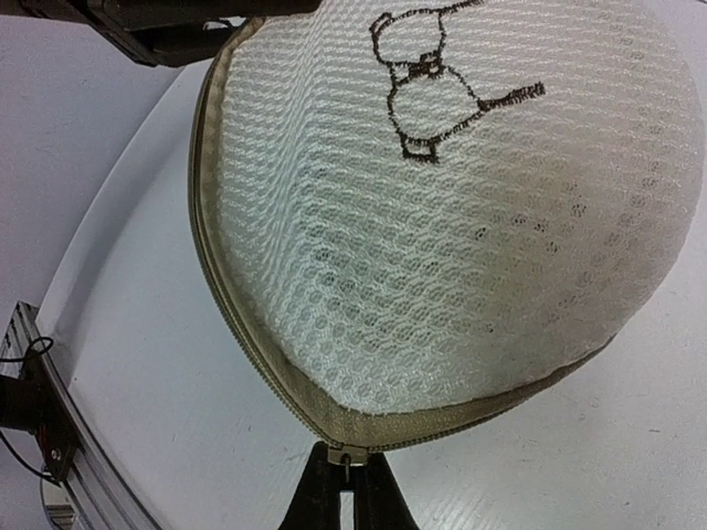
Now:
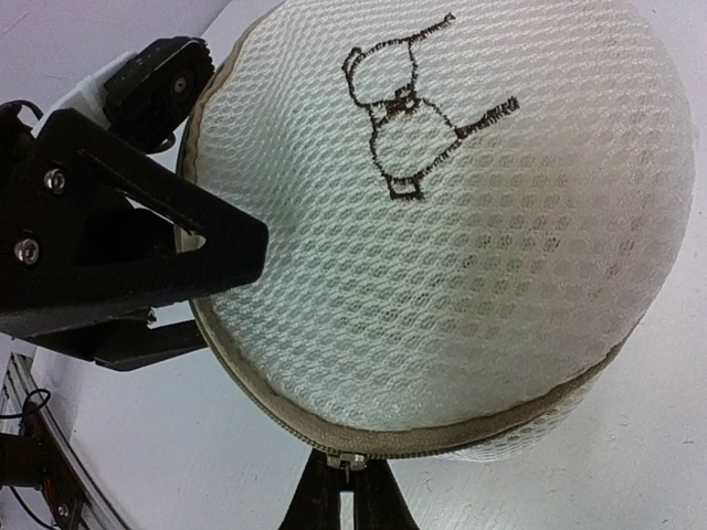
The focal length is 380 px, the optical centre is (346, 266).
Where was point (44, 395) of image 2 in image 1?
[47, 343]
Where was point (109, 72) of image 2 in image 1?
moved
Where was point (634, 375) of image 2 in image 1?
[608, 362]
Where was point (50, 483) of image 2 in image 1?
[45, 427]
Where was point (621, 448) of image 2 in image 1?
[590, 428]
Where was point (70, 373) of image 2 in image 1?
[75, 324]
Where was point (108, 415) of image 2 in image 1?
[111, 364]
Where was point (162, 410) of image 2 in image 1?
[165, 360]
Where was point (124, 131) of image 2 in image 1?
moved
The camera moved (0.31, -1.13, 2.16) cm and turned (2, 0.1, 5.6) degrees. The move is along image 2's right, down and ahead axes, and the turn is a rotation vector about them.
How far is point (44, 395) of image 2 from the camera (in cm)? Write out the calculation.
Match in image 1: (47, 343)
Lens distortion: too large to triangulate
Depth by eye ≈ 37.1 cm
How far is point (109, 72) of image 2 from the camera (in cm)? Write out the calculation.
Match in image 1: it moved, so can't triangulate
Depth by eye ≈ 12.3 cm
